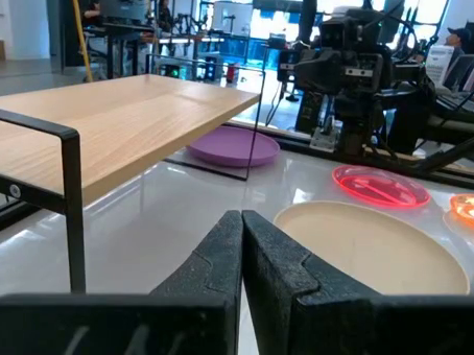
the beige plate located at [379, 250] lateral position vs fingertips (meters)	0.203 to the right
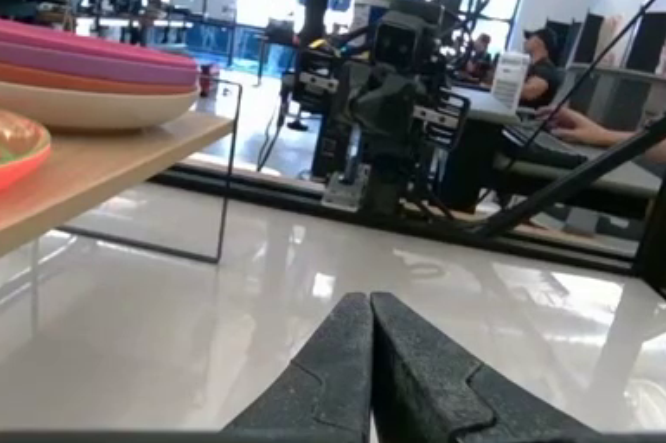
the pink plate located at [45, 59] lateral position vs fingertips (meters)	0.167 to the left
